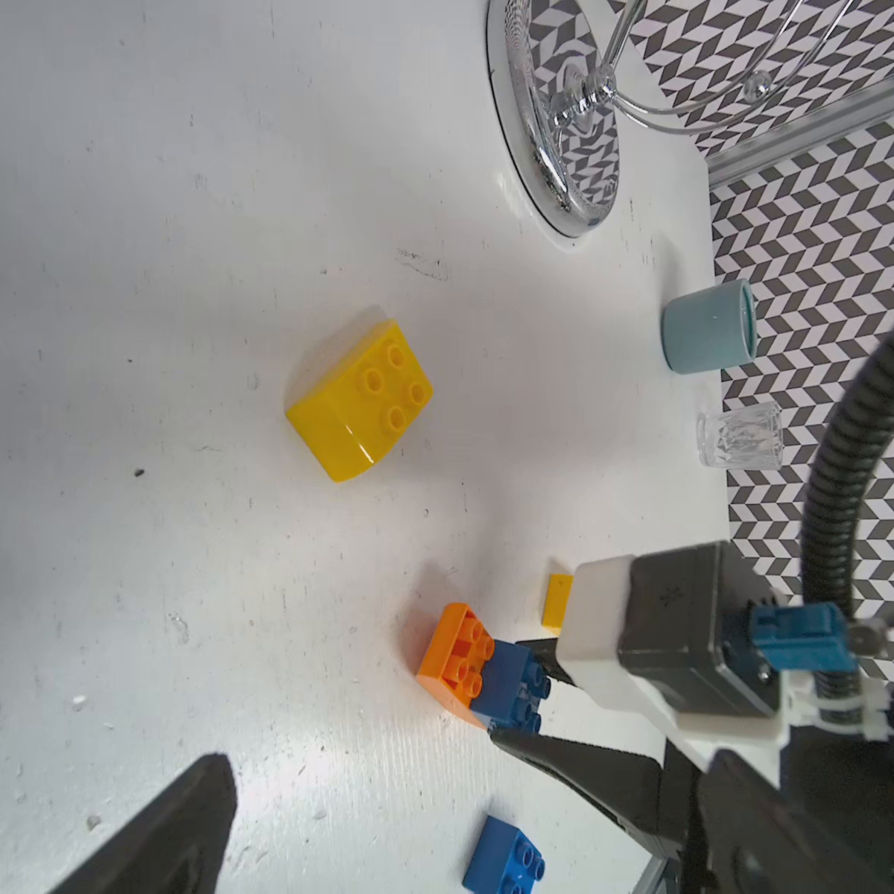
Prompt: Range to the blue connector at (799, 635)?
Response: That's 11.4cm.

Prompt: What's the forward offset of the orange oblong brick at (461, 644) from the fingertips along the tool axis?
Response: About 10.6cm along the axis.

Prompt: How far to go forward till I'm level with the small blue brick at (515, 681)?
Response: About 9.7cm.

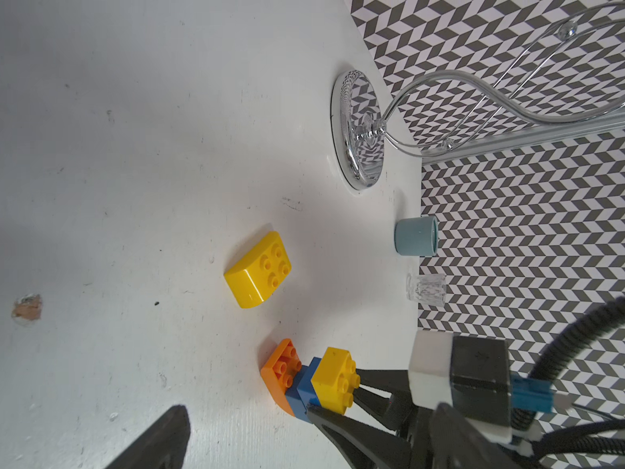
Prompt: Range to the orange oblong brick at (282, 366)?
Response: That's 24.3cm.

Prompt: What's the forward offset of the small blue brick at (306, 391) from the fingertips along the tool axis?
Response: About 9.4cm along the axis.

